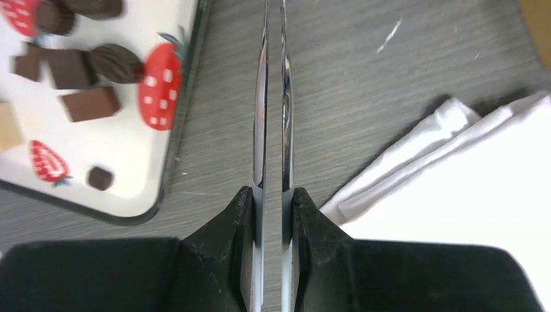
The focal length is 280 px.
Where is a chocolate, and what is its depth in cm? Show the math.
Position in the image: (117, 64)
Edge pixels: (109, 79), (125, 48)
Span in the image = sqrt((125 - 109)^2 + (79 - 48)^2) = 35 px
Real span: about 2.5 cm
Depth = focal length * real span / span in the image = 280 * 2.5 / 35 = 20.0 cm
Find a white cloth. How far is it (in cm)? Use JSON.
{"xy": [467, 195], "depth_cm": 20.7}
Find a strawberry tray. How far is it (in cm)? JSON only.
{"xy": [90, 165], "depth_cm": 24.5}
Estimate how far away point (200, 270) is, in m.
0.04
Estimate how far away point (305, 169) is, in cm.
23.5
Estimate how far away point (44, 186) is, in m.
0.25
